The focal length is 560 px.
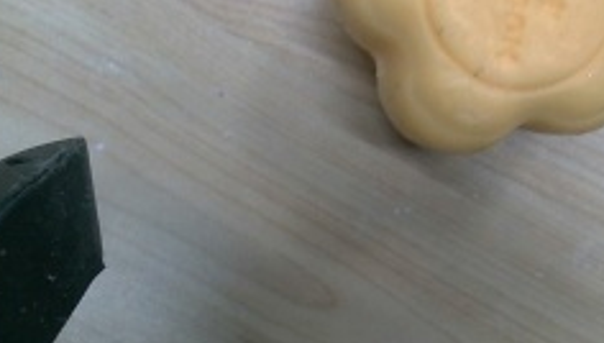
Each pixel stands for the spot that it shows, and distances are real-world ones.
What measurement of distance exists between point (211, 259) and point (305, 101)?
45mm

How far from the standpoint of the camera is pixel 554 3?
0.095m

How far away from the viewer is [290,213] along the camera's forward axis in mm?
136

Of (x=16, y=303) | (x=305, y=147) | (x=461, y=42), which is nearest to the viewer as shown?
(x=16, y=303)

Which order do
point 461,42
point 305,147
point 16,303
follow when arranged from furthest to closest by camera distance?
point 305,147, point 461,42, point 16,303

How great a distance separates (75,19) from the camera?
0.418 ft

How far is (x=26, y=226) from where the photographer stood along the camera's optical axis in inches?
2.59

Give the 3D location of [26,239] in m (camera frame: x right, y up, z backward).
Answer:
(-0.031, -0.008, -0.066)

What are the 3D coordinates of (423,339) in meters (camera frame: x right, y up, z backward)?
(0.031, -0.043, -0.143)

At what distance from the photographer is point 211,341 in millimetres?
142

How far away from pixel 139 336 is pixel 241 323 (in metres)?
0.025

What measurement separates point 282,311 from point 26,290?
0.081 m

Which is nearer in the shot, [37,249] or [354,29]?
[37,249]

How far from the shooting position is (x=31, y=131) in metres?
0.132

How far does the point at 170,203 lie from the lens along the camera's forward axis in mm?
135

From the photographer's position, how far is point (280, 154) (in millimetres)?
134

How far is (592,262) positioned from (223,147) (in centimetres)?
9.8

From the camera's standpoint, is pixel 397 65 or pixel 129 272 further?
pixel 129 272

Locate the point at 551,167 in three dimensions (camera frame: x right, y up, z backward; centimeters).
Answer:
(6.3, 0.1, -13.5)

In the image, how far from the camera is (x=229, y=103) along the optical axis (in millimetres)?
131

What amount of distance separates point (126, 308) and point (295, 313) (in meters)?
0.041

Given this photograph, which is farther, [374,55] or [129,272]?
[129,272]
